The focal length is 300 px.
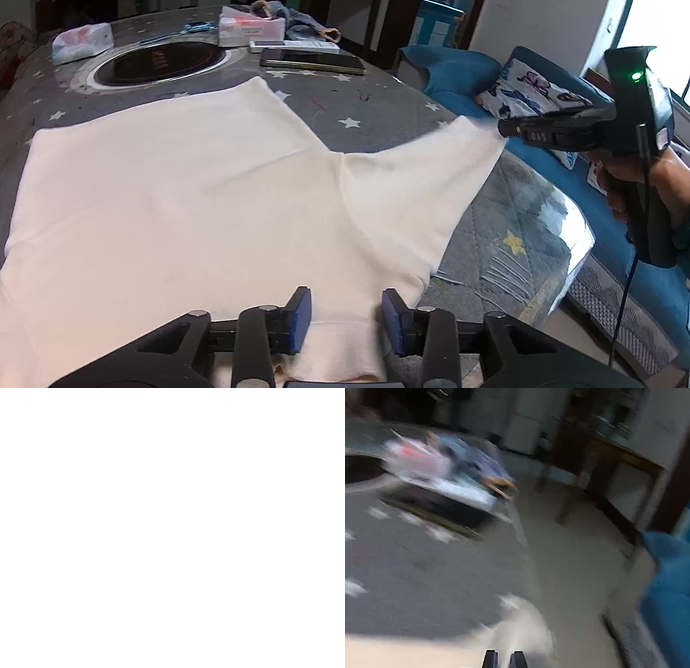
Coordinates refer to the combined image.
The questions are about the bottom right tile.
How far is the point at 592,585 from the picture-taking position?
5.496 ft

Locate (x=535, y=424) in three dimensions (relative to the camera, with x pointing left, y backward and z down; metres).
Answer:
(-0.282, -4.422, -1.621)

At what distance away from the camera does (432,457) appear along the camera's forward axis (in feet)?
1.565

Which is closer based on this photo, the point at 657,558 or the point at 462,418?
the point at 657,558

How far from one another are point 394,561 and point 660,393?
3.065 m

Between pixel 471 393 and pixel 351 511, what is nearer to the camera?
pixel 351 511

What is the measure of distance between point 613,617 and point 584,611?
17.9cm

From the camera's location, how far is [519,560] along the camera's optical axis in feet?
1.102

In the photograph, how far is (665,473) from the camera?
229.9cm

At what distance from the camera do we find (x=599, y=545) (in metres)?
2.244

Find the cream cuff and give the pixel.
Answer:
(523, 630)

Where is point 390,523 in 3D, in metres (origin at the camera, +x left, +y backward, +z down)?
(0.143, -0.317, -0.009)

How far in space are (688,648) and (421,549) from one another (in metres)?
0.948

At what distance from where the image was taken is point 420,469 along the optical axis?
18.54 inches

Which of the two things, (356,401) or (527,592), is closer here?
(527,592)

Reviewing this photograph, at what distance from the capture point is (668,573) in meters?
1.055

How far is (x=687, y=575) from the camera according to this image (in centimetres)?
108.5

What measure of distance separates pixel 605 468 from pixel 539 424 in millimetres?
1652
